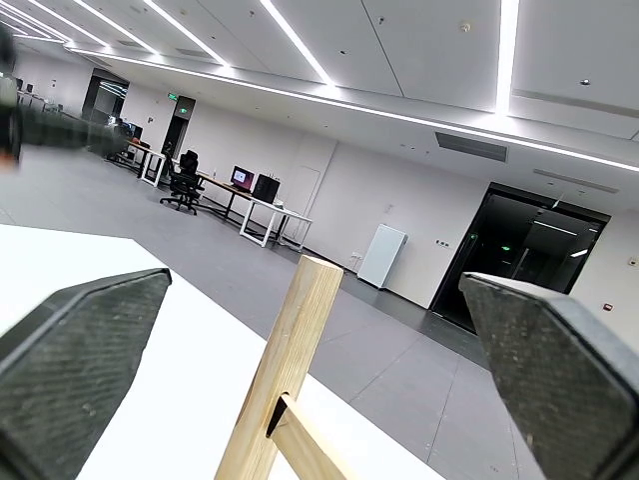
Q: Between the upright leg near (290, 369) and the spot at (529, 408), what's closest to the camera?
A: The spot at (529, 408), it seems.
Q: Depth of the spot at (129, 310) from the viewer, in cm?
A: 7.7 cm or so.
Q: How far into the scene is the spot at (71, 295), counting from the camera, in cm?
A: 6.1 cm.
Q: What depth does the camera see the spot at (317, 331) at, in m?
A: Somewhere near 0.208 m.
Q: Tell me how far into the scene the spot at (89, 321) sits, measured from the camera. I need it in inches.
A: Roughly 2.5 in from the viewpoint.
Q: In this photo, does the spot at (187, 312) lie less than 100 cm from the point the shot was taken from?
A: yes
